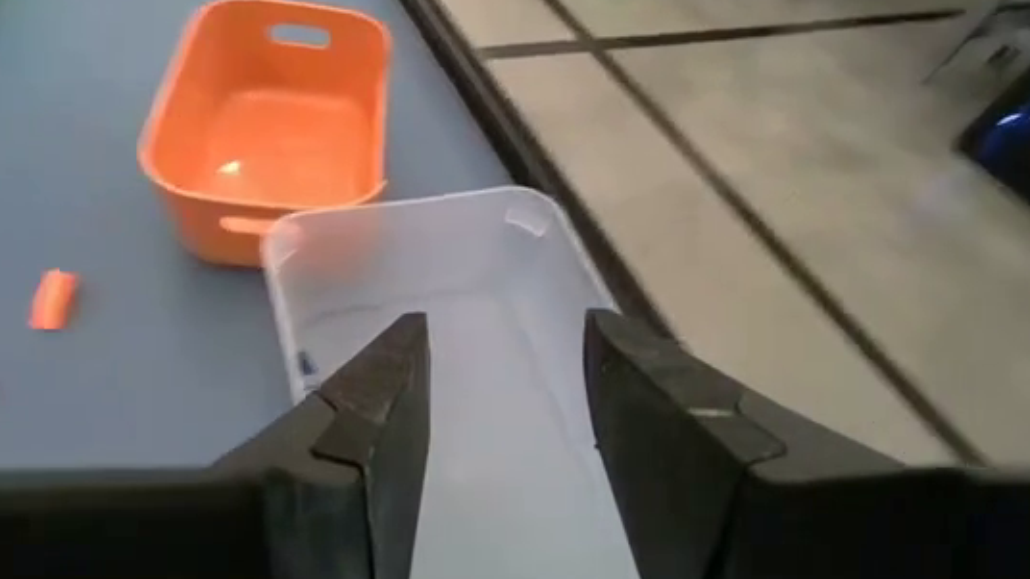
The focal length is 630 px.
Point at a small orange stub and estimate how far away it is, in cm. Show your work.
Pixel: (56, 289)
Edges: (45, 329), (60, 271)
Apparent span = √((60 - 45)² + (329 - 271)²) = 60 px
Real span ≈ 2.5 cm
Depth = focal length · real span / apparent span = 630 · 2.5 / 60 = 26.2 cm
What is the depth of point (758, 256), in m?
1.62
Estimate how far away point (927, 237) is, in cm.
179.8
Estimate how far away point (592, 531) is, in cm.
24.9
